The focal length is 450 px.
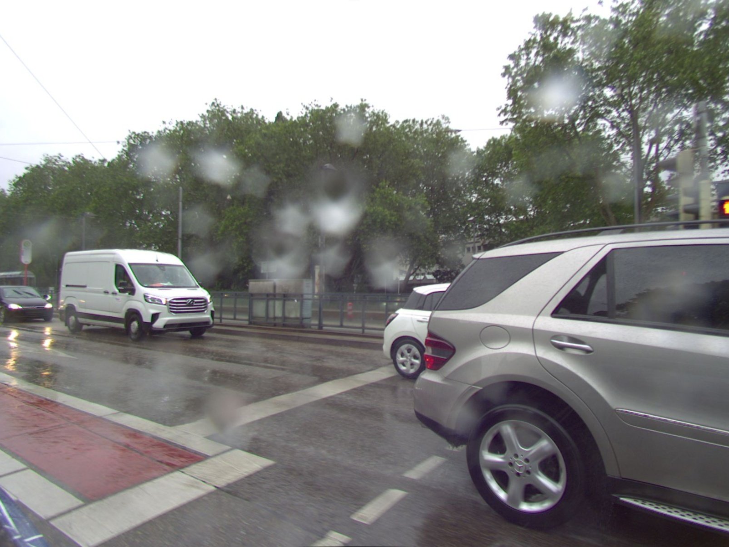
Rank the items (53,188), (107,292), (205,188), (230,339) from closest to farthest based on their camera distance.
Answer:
(230,339)
(107,292)
(205,188)
(53,188)

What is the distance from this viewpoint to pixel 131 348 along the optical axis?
38.4 ft

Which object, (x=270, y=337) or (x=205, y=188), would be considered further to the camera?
(x=205, y=188)

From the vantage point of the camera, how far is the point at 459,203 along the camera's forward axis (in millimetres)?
56546

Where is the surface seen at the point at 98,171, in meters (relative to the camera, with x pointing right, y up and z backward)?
(-37.40, 13.97, -63.28)

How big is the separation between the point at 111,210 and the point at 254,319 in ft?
151

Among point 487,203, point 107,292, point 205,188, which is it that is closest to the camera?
point 107,292

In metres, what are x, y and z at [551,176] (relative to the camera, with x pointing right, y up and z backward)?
(13.69, 6.94, -33.60)

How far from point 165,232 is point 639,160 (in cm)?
4651

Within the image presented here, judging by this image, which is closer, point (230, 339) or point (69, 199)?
point (230, 339)

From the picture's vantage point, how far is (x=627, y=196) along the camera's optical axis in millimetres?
35785

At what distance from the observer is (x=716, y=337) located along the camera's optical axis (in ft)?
7.18

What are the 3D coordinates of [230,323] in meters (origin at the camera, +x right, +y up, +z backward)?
(-4.20, -1.52, -14.14)

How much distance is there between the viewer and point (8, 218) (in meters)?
64.2

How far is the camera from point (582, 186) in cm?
3375

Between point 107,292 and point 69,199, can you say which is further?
point 69,199

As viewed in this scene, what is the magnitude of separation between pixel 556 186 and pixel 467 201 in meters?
22.8

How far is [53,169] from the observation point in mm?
67045

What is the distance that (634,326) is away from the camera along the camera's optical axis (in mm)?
2436

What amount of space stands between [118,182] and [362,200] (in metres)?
28.3

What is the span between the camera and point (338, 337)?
36.2 feet

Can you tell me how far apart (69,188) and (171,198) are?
17.0 meters

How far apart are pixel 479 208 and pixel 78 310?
45947mm
